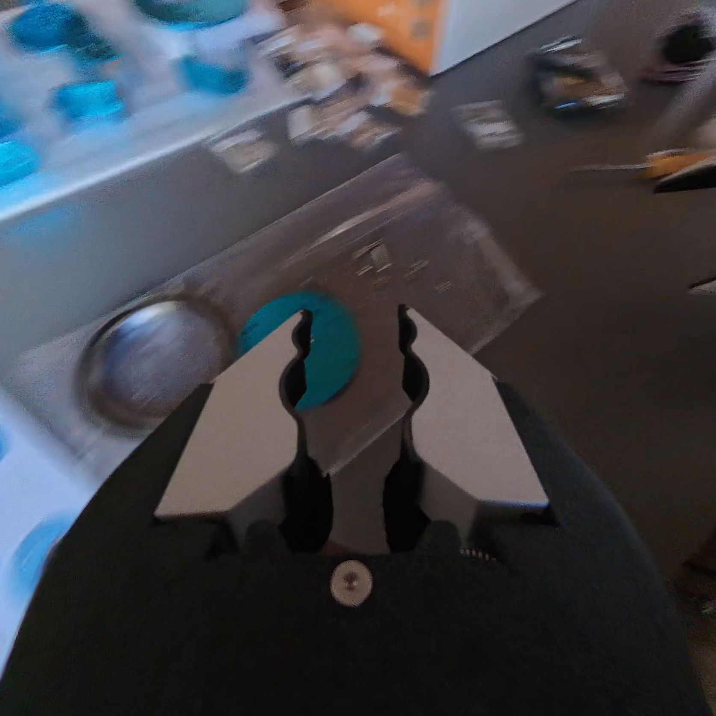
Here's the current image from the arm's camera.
Tell me the distance from the camera to the spot at pixel [245, 339].
=> 22.7 centimetres
How far back from the lens is the spot at pixel [475, 382]?
=> 9.4 centimetres
Straight-line distance, the spot at pixel [282, 55] to the spot at pixel [448, 473]?
=> 42.2 centimetres
Which is closer: the spot at pixel [305, 129], the spot at pixel [705, 666]?
=> the spot at pixel [705, 666]
farther from camera: the spot at pixel [282, 55] or the spot at pixel [448, 473]?
=> the spot at pixel [282, 55]
how far away is the spot at pixel [305, 129] from the spot at pixel [705, 666]
=> 42.1 centimetres
Depth estimate for the spot at pixel [688, 492], please.
=> 20.1 centimetres
Give the 3D distance separating the spot at pixel [475, 382] and the spot at pixel [688, 492].
=> 20.4 centimetres
